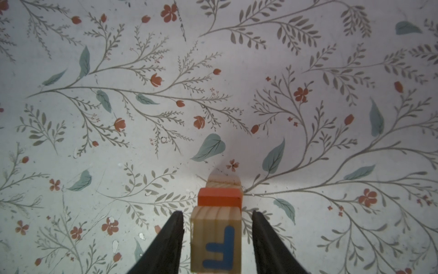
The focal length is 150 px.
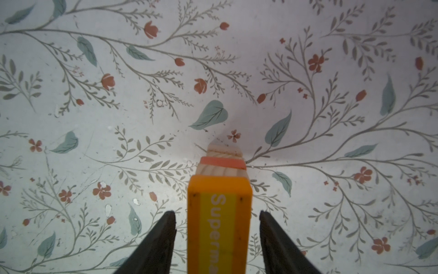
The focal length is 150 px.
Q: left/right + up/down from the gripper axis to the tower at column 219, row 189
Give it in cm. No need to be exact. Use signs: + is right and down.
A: [+0, -4]
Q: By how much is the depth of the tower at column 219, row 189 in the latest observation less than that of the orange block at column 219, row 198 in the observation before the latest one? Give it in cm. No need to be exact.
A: 3
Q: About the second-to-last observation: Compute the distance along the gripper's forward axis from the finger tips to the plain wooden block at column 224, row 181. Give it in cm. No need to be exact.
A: 4
